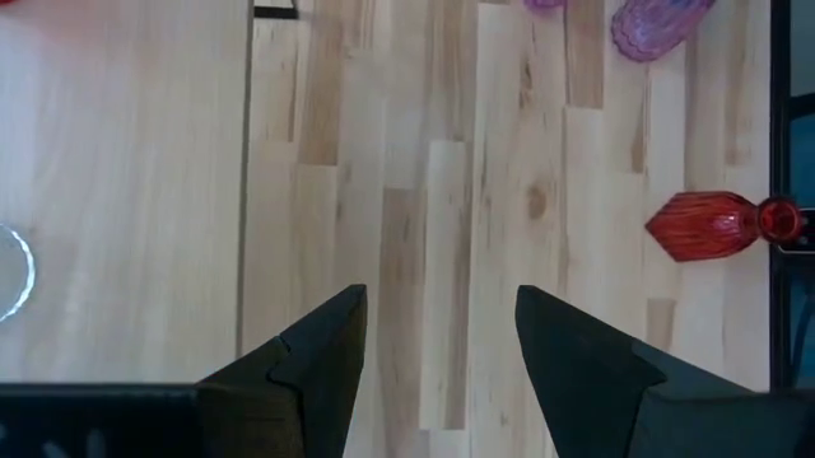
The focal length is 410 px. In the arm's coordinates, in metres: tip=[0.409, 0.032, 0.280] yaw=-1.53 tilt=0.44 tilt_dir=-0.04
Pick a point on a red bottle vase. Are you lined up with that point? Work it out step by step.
Red bottle vase: at (706, 224)
Spot straight below the gripper: (410, 278)
Error right in the image ~ 0.256 m
Error up in the image ~ 0.048 m
Image right, in the arm's axes = (cos(yaw), sin(yaw)) = (cos(-1.53), sin(-1.53)) = (0.041, -0.999)
Image up, in the arm's axes = (-sin(yaw), cos(yaw)) = (0.999, 0.041)
Move = error right * image right + error up * image up = 0.256 * (0.041, -0.999) + 0.048 * (0.999, 0.041) = (0.058, -0.254) m
New position = tip + move = (0.409, 0.032) + (0.058, -0.254) = (0.467, -0.222) m
Length of the move = sqrt(0.058**2 + (-0.254)**2) = 0.261 m
Lined up (within 0.02 m)? 0.261 >= 0.02, so no
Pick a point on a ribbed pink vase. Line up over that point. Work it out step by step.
Ribbed pink vase: at (652, 23)
Spot straight below the gripper: (410, 278)
Error right in the image ~ 0.229 m
Error up in the image ~ 0.241 m
Image right, in the arm's axes = (cos(yaw), sin(yaw)) = (cos(-1.53), sin(-1.53)) = (0.041, -0.999)
Image up, in the arm's axes = (-sin(yaw), cos(yaw)) = (0.999, 0.041)
Move = error right * image right + error up * image up = 0.229 * (0.041, -0.999) + 0.241 * (0.999, 0.041) = (0.250, -0.219) m
New position = tip + move = (0.409, 0.032) + (0.250, -0.219) = (0.659, -0.187) m
Length of the move = sqrt(0.250**2 + (-0.219)**2) = 0.332 m
Lined up already (within 0.02 m)? 0.332 >= 0.02, so no
